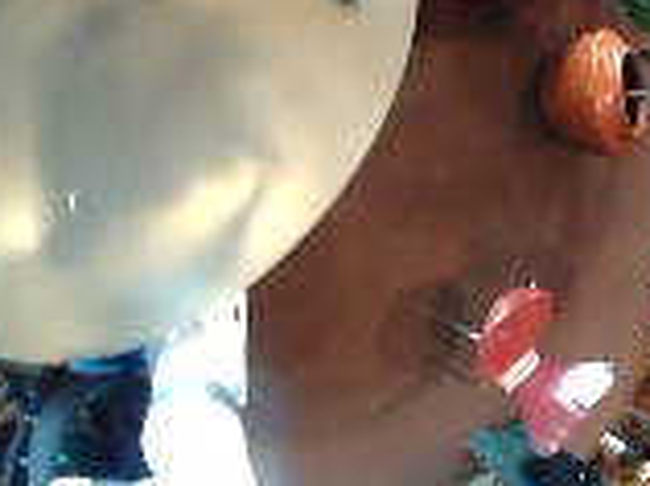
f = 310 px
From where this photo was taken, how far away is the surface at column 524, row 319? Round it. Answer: Roughly 106 centimetres
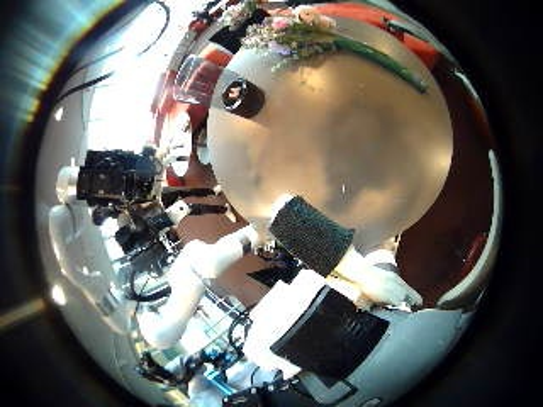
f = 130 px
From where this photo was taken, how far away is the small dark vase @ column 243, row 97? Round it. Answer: Roughly 29 centimetres
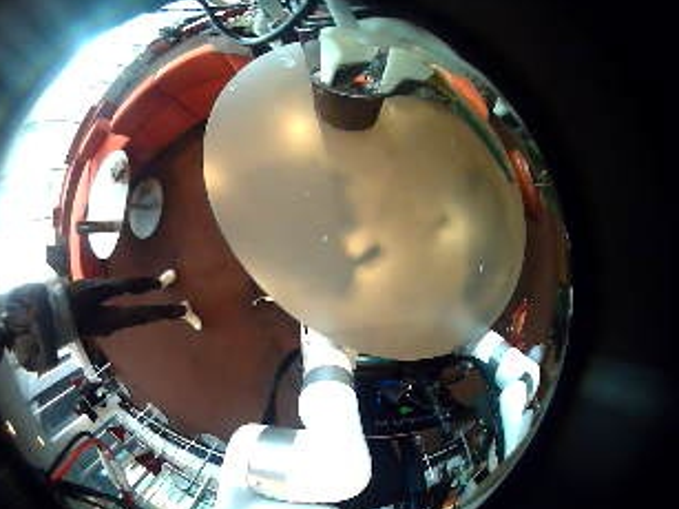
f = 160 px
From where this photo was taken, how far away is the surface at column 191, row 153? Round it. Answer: Roughly 91 centimetres
